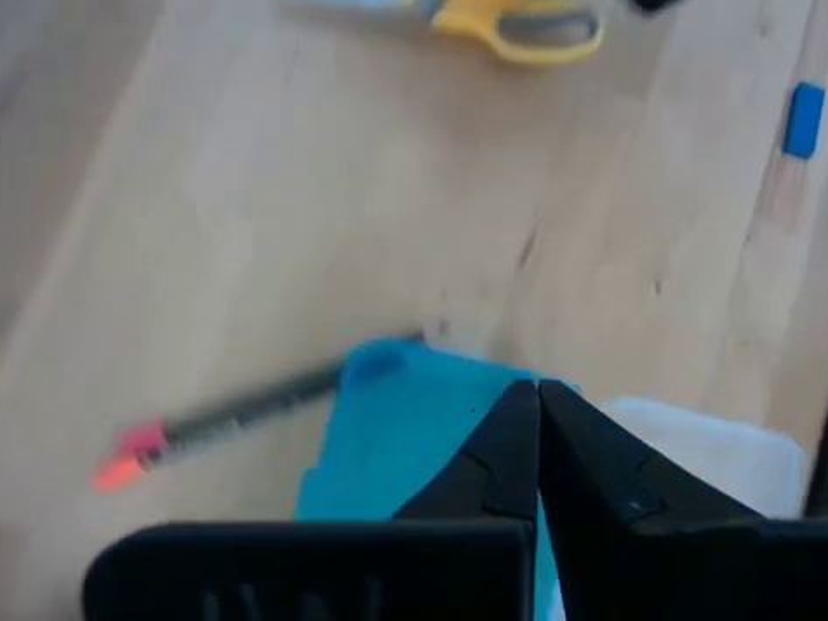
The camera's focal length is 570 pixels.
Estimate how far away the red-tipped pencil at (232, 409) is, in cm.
28.6
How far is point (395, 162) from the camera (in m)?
0.328
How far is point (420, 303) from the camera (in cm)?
32.5
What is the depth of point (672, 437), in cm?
35.3
